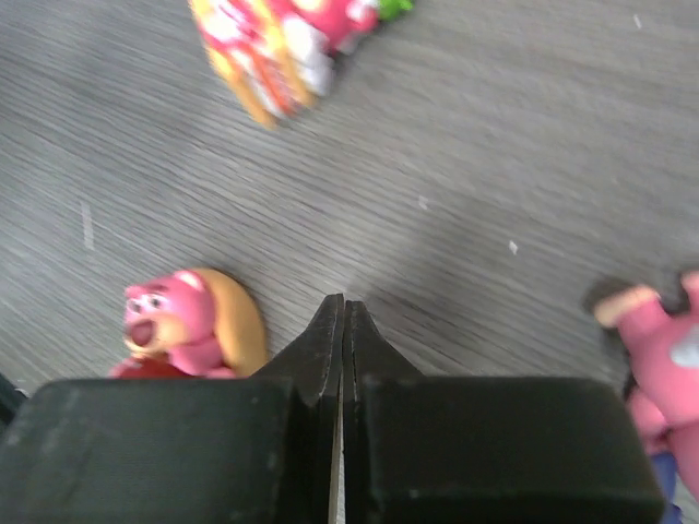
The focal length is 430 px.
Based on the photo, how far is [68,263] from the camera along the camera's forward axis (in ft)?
0.710

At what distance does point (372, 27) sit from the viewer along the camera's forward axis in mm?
160

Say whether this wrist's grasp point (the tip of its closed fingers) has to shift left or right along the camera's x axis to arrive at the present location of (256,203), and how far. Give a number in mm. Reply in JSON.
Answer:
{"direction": "left", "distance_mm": 37}

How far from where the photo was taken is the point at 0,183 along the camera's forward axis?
23.7 centimetres

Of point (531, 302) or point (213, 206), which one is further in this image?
point (213, 206)

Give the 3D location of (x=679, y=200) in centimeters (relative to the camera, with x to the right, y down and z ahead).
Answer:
(9.8, -1.8, 12.6)

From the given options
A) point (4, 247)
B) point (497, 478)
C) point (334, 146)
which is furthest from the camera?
point (4, 247)

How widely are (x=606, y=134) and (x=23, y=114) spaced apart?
281mm

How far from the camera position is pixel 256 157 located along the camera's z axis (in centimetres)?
17.8

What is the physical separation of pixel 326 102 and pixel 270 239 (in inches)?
2.31

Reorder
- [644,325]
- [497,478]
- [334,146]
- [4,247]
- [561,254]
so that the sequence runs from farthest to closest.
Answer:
[4,247], [334,146], [561,254], [644,325], [497,478]

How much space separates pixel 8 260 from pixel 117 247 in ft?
0.269

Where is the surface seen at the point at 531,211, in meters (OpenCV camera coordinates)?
(0.059, -0.017, 0.140)

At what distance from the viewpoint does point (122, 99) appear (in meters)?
0.206

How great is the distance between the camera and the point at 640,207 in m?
0.129

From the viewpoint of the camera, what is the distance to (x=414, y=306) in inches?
6.03

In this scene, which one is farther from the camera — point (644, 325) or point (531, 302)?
point (531, 302)

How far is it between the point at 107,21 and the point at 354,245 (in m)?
0.174

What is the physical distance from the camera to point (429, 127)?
0.152 metres

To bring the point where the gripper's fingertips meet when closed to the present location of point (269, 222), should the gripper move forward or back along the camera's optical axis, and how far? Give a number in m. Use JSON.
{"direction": "forward", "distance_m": 0.026}

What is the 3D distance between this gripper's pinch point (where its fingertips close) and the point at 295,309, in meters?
0.028

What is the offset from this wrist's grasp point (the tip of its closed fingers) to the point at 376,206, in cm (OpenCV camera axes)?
(1.2, -3.8, 1.0)

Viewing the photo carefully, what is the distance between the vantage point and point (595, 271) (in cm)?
13.3

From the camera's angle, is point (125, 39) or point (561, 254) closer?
point (561, 254)

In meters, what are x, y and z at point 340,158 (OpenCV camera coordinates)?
(-0.004, -0.039, 0.165)

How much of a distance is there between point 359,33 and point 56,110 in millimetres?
173
